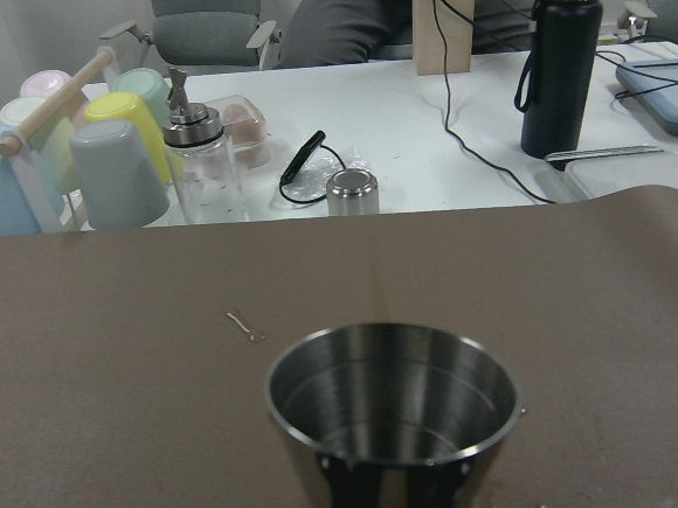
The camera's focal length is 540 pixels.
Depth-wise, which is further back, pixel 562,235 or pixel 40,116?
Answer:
Pixel 40,116.
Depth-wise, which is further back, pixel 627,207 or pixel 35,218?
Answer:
Pixel 35,218.
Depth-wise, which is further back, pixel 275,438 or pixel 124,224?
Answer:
Pixel 124,224.
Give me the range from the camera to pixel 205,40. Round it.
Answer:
194 cm.
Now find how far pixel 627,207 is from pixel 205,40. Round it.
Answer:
183 cm.
